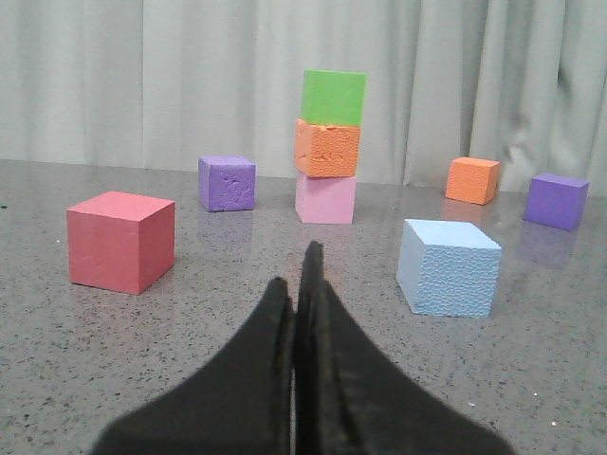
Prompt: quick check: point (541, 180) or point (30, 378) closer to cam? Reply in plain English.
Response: Of point (30, 378) and point (541, 180), the one nearer the lens is point (30, 378).

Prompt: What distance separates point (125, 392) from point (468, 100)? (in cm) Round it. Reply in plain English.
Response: Going straight from point (125, 392) to point (468, 100) covers 70 cm.

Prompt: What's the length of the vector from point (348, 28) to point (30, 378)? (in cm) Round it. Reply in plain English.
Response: Taking depth into account, point (348, 28) and point (30, 378) are 64 cm apart.

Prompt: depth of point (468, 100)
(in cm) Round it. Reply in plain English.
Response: The estimated depth of point (468, 100) from the camera is 78 cm.

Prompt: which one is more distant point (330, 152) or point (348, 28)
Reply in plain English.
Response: Seen from the camera, of point (330, 152) and point (348, 28) the further one is point (348, 28).

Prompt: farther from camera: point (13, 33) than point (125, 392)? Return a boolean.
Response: True

